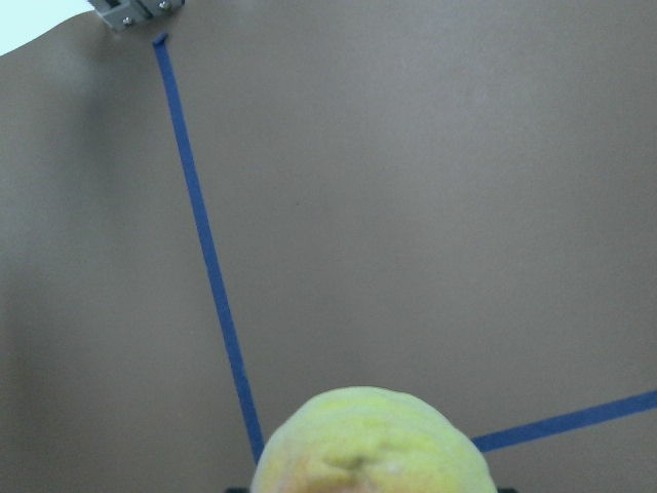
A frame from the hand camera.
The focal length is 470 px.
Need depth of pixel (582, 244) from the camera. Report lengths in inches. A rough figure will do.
12 in
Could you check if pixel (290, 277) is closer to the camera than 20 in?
yes
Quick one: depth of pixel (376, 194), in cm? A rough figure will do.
33 cm
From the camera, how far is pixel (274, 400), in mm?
327 mm
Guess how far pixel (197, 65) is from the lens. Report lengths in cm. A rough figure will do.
37 cm
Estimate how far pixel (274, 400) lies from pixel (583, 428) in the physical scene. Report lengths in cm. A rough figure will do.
20 cm
